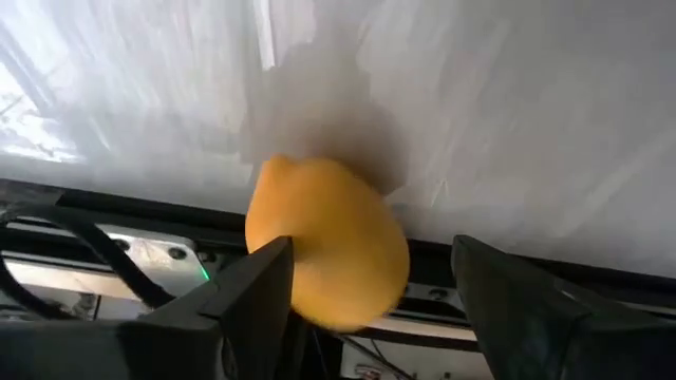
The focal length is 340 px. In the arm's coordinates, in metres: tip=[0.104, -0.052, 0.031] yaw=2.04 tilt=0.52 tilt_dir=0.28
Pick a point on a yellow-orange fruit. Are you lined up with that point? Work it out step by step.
Yellow-orange fruit: at (329, 243)
Where the gripper would land: (375, 211)
Error right in the image ≈ -0.015 m
Error up in the image ≈ -0.003 m
Image right, in the arm's axes = (cos(yaw), sin(yaw)) = (cos(2.04), sin(2.04)) = (-0.452, 0.892)
Image up, in the arm's axes = (-sin(yaw), cos(yaw)) = (-0.892, -0.452)
Move = error right * image right + error up * image up = -0.015 * (-0.452, 0.892) + (-0.003) * (-0.892, -0.452) = (0.009, -0.012) m
Target = tip + move = (0.104, -0.052) + (0.009, -0.012) = (0.113, -0.064) m
Distance to move = sqrt(0.009^2 + (-0.012)^2) = 0.015 m
Lined up (within 0.02 m)? 0.015 < 0.02, so yes
